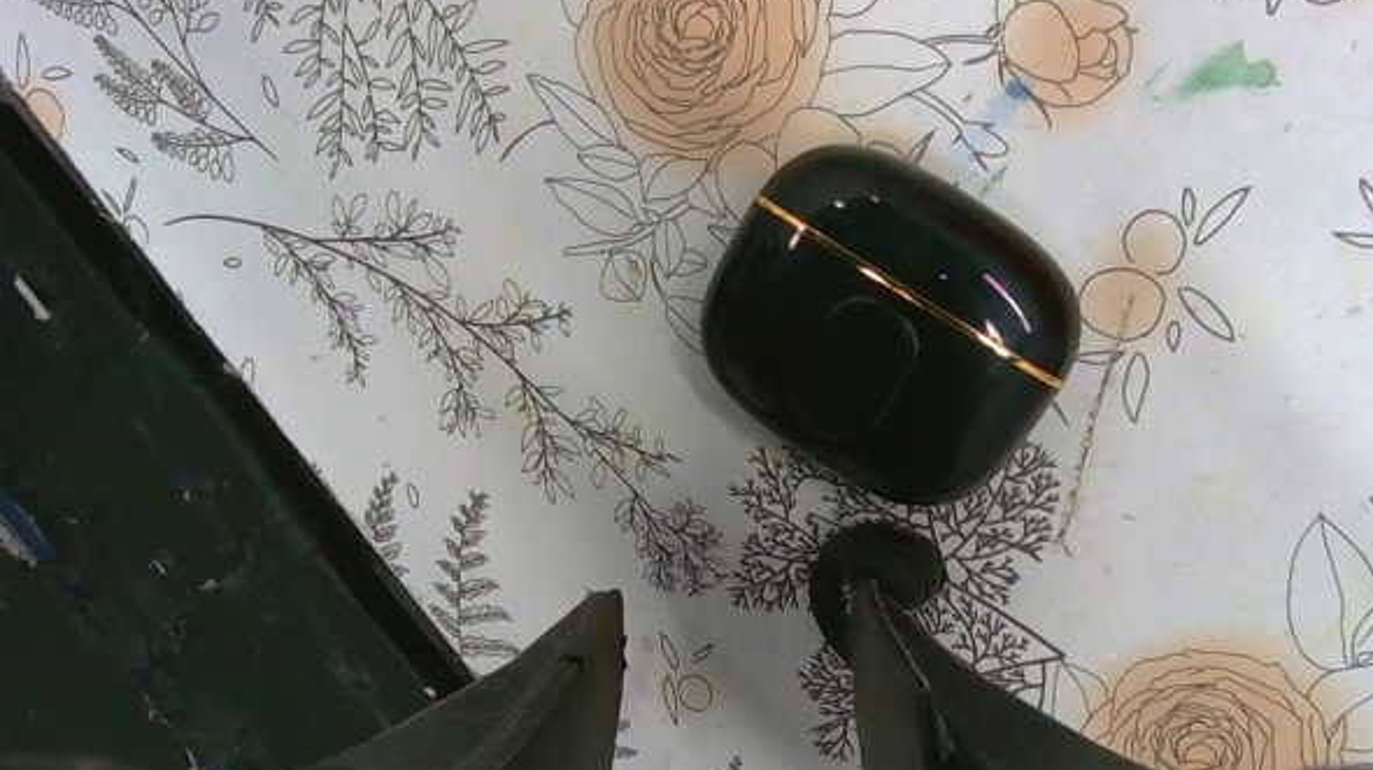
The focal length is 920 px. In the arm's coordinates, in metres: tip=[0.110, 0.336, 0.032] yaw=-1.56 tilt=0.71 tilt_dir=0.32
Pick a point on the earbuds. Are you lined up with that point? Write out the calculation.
Earbuds: at (873, 557)
Where the gripper would land if it went straight down: (764, 580)
Gap right in the picture ≈ 0.020 m
Gap up in the picture ≈ 0.007 m
Picture right, in the arm's axes = (cos(yaw), sin(yaw)) = (cos(-1.56), sin(-1.56)) = (0.011, -1.000)
Picture up, in the arm's axes = (-sin(yaw), cos(yaw)) = (1.000, 0.011)
Move = gap right * picture right + gap up * picture up = 0.020 * (0.011, -1.000) + 0.007 * (1.000, 0.011) = (0.007, -0.020) m
Target = tip + move = (0.110, 0.336) + (0.007, -0.020) = (0.117, 0.316) m
Length of the move = sqrt(0.007^2 + (-0.020)^2) = 0.021 m
Lined up (within 0.02 m)? 0.021 >= 0.02, so no
